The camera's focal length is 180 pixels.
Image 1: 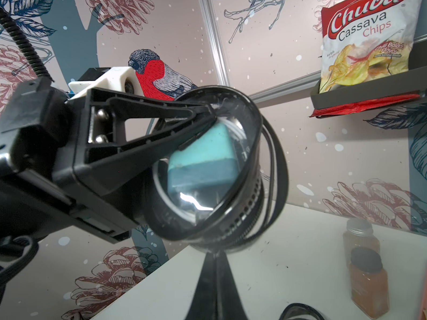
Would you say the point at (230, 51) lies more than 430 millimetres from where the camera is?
Yep

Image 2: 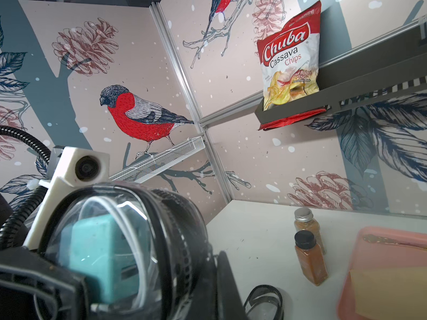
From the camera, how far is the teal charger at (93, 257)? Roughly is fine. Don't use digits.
Eighty-seven millimetres

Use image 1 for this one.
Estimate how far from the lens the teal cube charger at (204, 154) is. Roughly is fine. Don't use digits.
One hundred seven millimetres

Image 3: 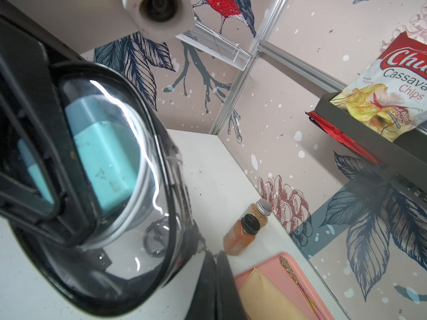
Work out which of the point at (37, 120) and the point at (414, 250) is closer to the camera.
The point at (37, 120)

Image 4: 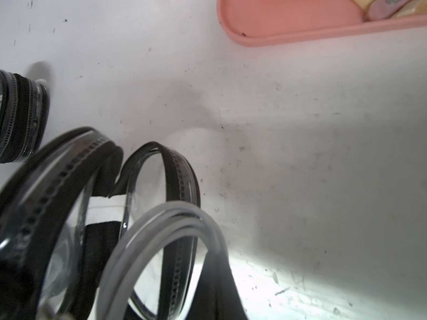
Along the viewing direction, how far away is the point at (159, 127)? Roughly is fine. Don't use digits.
One hundred sixty-eight millimetres

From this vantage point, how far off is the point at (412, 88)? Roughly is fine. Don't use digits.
One hundred five millimetres

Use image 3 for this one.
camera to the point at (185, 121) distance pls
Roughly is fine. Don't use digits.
Eight hundred thirty-two millimetres

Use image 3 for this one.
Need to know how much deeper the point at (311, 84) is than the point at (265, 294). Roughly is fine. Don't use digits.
One hundred eighty-nine millimetres

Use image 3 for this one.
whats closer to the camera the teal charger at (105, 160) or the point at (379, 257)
The teal charger at (105, 160)

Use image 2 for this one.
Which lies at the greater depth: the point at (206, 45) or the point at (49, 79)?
The point at (206, 45)

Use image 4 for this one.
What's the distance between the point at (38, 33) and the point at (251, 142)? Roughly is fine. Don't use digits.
Three hundred forty-three millimetres

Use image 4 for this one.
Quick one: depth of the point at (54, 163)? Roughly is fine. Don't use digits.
Sixty-three millimetres

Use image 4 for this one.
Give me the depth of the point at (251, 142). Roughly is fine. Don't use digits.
One hundred thirty-six millimetres

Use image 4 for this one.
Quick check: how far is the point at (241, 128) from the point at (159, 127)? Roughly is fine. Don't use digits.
Seventy-eight millimetres

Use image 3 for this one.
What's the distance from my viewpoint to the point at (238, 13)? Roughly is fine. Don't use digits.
Six hundred thirty-four millimetres

